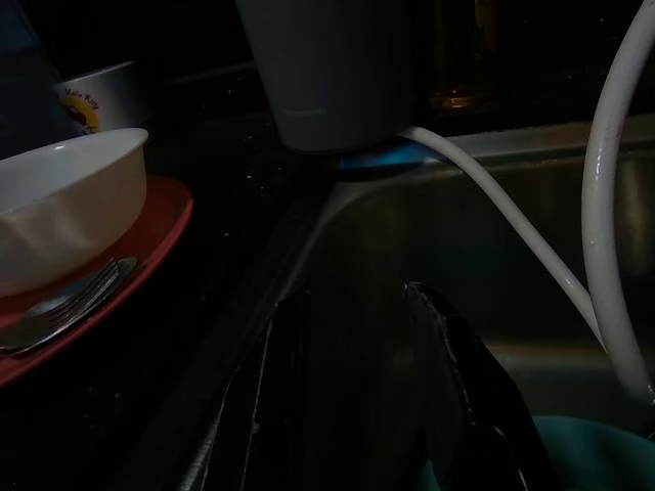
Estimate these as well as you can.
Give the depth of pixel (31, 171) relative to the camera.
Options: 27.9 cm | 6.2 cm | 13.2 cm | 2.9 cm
27.9 cm

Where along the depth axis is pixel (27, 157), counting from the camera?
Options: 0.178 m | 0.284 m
0.284 m

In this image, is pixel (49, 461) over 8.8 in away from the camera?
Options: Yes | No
No

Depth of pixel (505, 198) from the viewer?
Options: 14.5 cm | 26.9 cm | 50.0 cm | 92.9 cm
26.9 cm

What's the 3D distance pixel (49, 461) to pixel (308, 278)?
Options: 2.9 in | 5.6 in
5.6 in

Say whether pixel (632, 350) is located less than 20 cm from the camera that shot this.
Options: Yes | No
Yes

